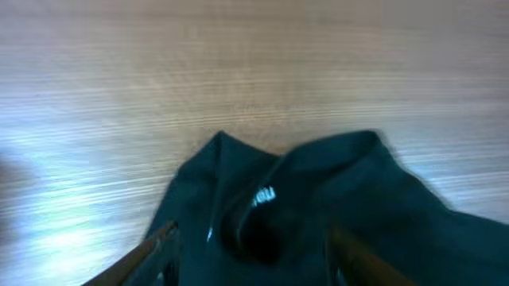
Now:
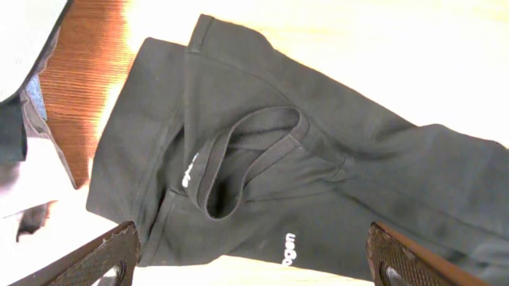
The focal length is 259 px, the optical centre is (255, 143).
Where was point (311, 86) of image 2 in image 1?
out of view
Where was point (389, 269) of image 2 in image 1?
on the gripper
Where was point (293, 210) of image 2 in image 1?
out of view
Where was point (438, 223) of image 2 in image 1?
out of view
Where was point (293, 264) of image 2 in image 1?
out of view
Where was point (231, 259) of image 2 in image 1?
out of view
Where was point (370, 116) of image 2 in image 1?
out of view
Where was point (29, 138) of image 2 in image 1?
out of view
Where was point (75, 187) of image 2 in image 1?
out of view
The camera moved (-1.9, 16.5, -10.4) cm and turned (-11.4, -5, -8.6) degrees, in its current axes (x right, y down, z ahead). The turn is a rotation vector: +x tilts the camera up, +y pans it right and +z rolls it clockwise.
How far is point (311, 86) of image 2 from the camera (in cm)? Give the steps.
In image 1: out of view, so can't triangulate
Estimated depth ≈ 27.3 cm
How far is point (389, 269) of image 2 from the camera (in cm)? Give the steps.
In image 1: it moves with the camera, so can't triangulate
Estimated depth ≈ 8.1 cm
